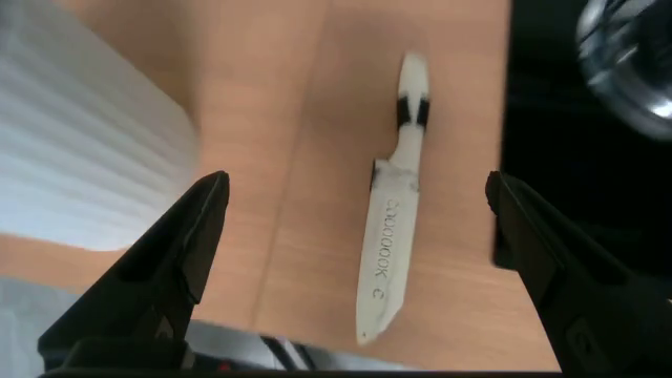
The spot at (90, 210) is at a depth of 240 millimetres.
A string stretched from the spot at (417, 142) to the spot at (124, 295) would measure 295 millimetres.
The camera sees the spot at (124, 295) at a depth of 72 millimetres.
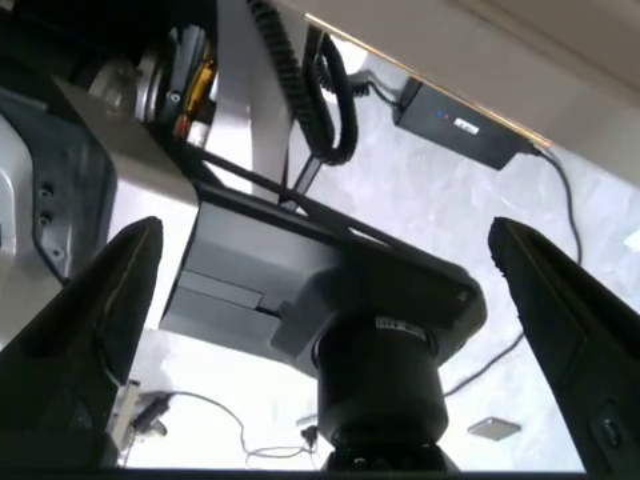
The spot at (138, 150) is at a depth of 240 millimetres.
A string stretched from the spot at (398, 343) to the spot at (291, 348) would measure 78 millimetres.
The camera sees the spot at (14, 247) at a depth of 261 millimetres.
